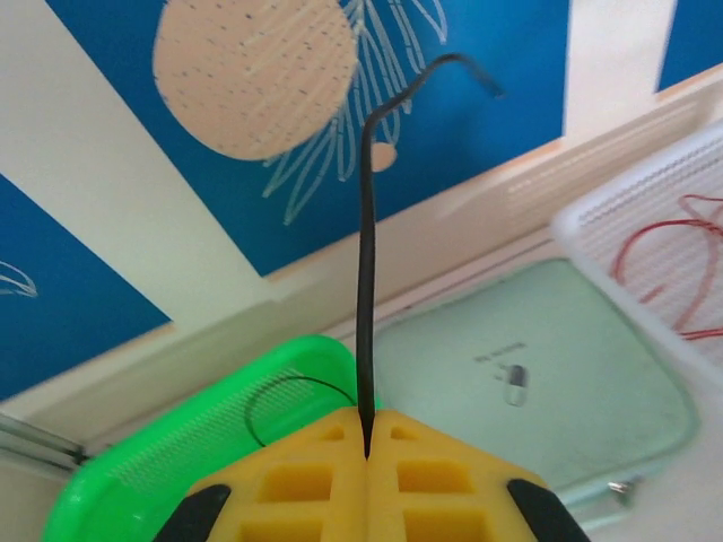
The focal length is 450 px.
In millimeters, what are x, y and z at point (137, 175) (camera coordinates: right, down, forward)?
(-211, -89, 414)

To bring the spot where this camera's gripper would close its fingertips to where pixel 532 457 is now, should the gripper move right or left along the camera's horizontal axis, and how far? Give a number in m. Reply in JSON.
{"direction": "right", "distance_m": 0.145}

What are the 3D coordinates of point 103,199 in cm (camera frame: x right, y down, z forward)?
(-24.6, -6.8, 41.9)

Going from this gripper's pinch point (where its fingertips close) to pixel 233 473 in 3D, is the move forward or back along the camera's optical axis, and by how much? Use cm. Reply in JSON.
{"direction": "back", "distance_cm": 2.6}

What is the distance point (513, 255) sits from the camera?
0.64 m

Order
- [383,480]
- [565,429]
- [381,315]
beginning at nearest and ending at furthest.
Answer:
[383,480], [565,429], [381,315]

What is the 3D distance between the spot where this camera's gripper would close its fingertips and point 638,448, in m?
0.36

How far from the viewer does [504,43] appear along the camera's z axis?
44.0 cm

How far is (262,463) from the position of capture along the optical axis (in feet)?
0.23

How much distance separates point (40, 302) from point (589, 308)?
0.57 meters

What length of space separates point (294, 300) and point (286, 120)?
0.840ft

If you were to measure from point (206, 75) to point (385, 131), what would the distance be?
7.25 inches

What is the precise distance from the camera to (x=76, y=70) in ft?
1.12

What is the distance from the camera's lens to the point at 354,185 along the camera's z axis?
502 mm

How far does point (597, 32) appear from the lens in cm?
46.4

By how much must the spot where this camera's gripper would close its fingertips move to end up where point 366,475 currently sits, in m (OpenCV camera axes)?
(-0.001, -0.004, -0.027)

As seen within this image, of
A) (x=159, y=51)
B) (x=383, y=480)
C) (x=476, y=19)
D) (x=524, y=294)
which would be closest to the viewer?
(x=383, y=480)

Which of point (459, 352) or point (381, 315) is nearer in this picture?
point (459, 352)

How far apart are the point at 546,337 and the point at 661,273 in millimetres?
207

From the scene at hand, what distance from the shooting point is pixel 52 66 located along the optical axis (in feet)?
1.10

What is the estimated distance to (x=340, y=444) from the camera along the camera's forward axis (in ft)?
0.25

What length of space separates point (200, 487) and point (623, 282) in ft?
1.91

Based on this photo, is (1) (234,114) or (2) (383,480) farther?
(1) (234,114)

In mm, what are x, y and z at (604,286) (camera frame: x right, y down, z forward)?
(241, 16, 438)

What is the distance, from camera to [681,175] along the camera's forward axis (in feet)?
1.76

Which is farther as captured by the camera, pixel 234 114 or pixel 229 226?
pixel 229 226

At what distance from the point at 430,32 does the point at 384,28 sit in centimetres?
4.7
